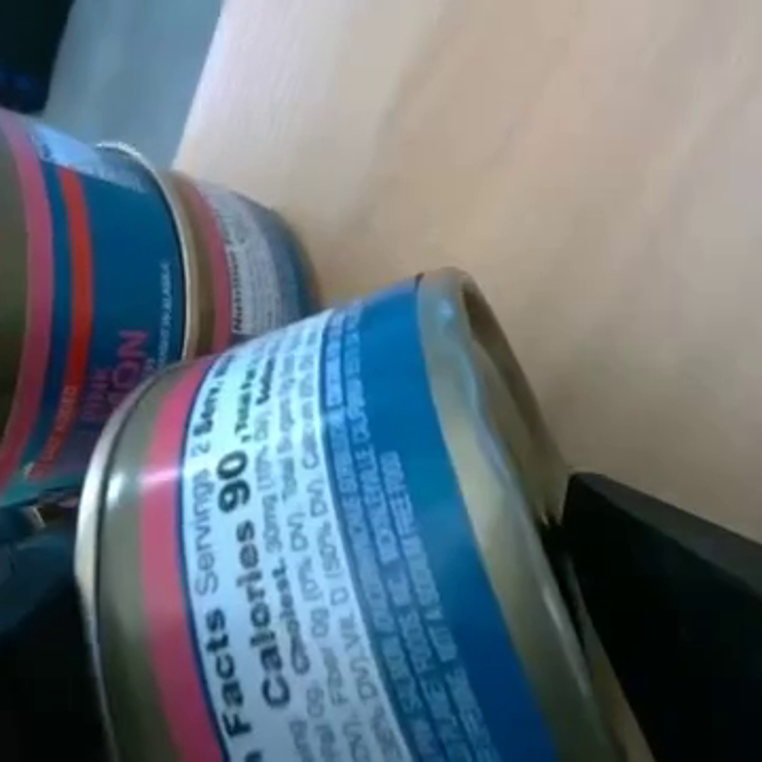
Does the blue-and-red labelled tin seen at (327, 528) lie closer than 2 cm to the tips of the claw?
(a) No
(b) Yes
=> (a)
